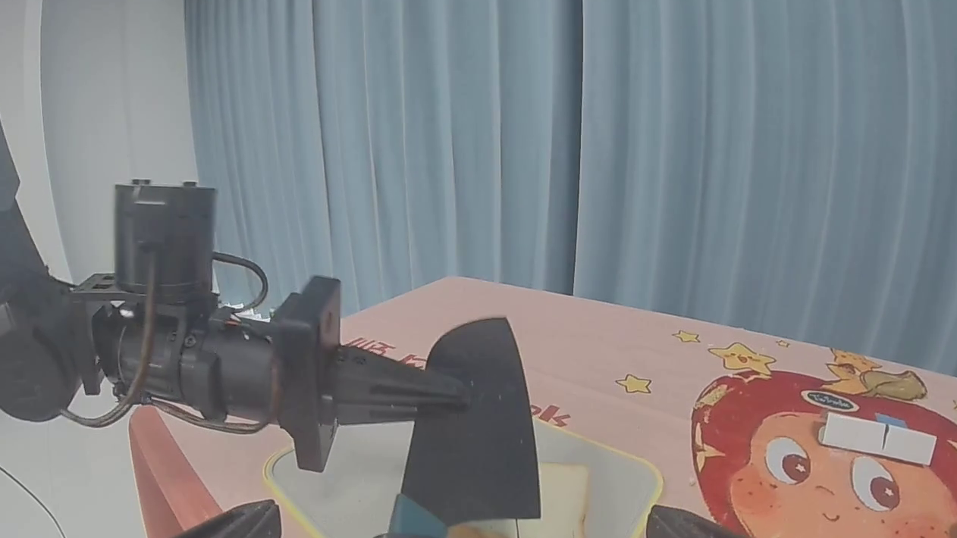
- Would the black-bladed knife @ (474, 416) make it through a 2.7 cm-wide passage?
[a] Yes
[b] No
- b
